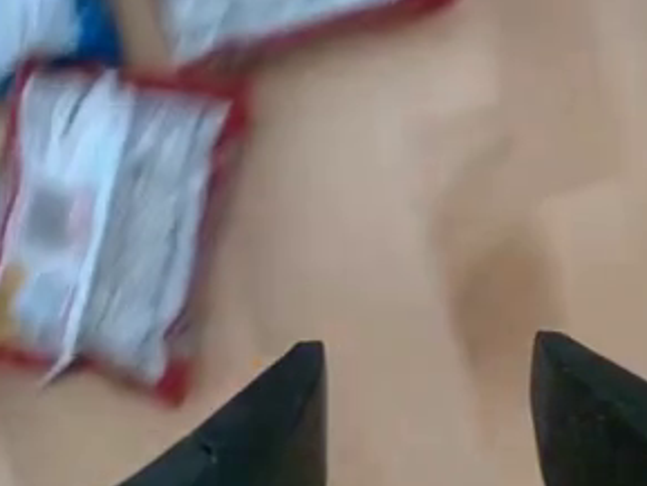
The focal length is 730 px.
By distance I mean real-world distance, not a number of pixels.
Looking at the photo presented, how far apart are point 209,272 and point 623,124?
0.203m

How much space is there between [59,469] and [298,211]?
0.182 meters

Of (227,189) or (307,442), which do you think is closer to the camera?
(307,442)

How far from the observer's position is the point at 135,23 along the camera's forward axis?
1.217 ft

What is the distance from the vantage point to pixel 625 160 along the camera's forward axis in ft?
1.029

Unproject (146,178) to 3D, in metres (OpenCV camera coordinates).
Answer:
(-0.079, -0.029, 0.332)

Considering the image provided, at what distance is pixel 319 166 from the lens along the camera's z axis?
346 millimetres

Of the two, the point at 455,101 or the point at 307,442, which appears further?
the point at 455,101

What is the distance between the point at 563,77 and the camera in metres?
0.321

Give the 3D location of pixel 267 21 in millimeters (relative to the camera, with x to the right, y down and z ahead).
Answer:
(-24, -98, 324)

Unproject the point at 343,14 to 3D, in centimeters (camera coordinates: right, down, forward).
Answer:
(0.9, -10.0, 31.9)

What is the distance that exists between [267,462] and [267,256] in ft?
0.931

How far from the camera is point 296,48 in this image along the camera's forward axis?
13.80 inches

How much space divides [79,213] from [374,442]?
170mm

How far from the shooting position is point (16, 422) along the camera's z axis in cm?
38.2

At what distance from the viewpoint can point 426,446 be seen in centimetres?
32.9

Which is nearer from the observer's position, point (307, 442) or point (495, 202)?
point (307, 442)

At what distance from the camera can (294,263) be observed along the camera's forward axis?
1.139ft

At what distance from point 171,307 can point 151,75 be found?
0.359ft

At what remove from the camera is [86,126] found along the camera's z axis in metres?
0.334

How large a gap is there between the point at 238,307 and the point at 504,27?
0.591ft
